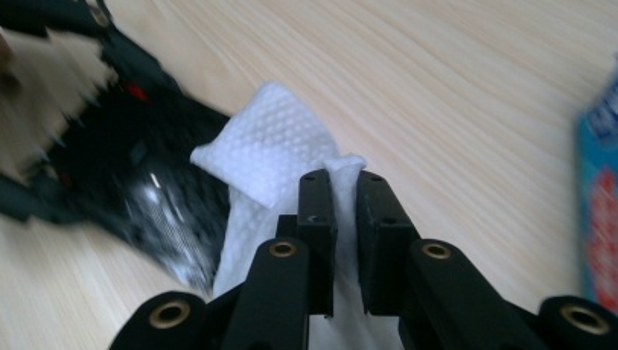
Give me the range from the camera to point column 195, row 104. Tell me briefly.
Seen from the camera, point column 195, row 104 lies at a depth of 14.2 cm.
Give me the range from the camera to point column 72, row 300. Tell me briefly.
Seen from the camera, point column 72, row 300 lies at a depth of 14.0 cm.
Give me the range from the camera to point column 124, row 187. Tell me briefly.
Seen from the camera, point column 124, row 187 lies at a depth of 12.7 cm.
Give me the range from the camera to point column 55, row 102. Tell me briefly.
Seen from the camera, point column 55, row 102 lies at a depth of 19.1 cm.
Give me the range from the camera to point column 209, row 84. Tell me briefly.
Seen from the camera, point column 209, row 84 lies at a depth of 19.9 cm.
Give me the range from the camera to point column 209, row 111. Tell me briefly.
Seen from the camera, point column 209, row 111 lies at a depth of 14.1 cm.
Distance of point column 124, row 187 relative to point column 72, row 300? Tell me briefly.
The estimated distance from point column 124, row 187 to point column 72, row 300 is 5.8 cm.
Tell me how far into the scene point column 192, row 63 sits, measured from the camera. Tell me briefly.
The depth of point column 192, row 63 is 20.8 cm.
